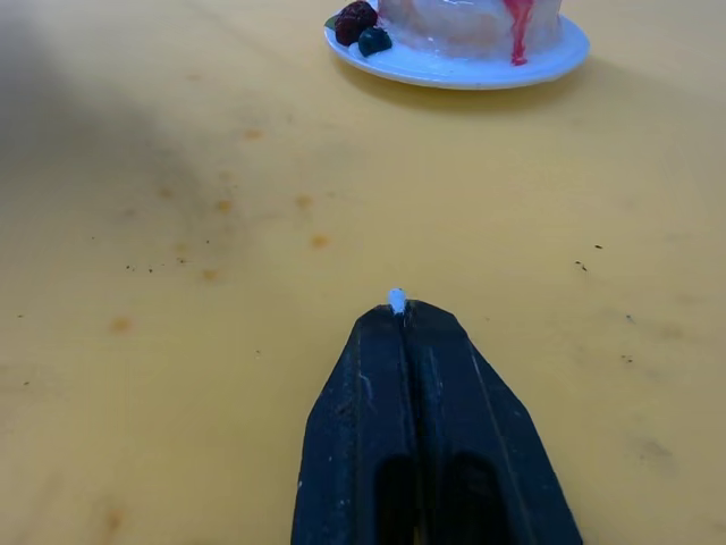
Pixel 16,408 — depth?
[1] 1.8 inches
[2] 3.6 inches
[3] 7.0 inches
[2] 3.6 inches
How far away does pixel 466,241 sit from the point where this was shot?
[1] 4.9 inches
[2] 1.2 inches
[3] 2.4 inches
[1] 4.9 inches
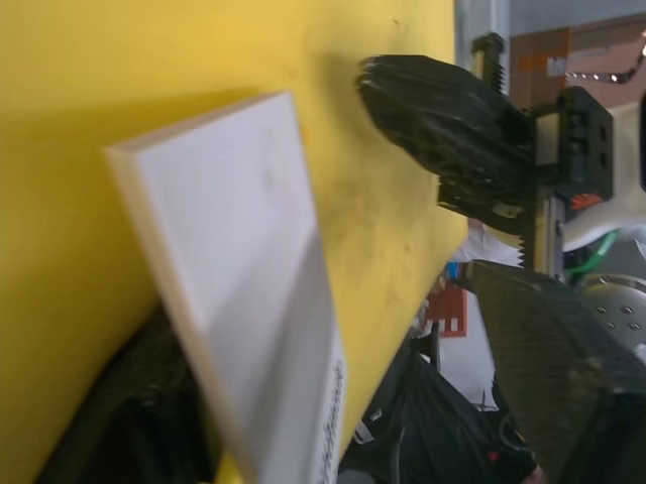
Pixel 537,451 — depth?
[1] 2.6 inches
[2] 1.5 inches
[1] 2.6 inches
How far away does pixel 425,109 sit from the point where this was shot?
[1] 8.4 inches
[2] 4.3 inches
[2] 4.3 inches
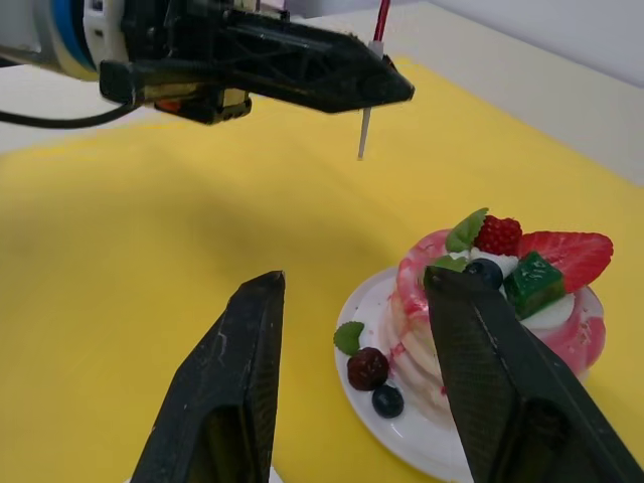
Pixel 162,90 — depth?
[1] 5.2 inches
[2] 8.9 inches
[1] 5.2 inches
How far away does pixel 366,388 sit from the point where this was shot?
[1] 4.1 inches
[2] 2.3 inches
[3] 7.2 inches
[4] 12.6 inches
[3] 7.2 inches
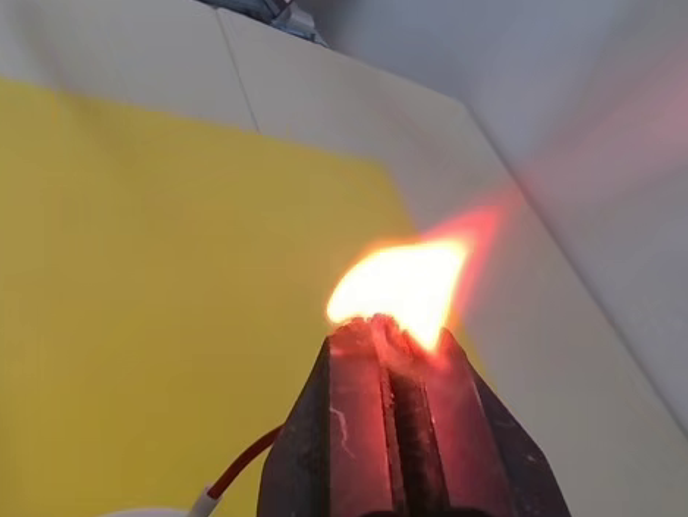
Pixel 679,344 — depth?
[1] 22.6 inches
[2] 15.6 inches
[1] 22.6 inches
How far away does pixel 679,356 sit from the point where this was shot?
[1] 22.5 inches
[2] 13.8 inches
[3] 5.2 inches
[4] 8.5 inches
[1] 22.5 inches
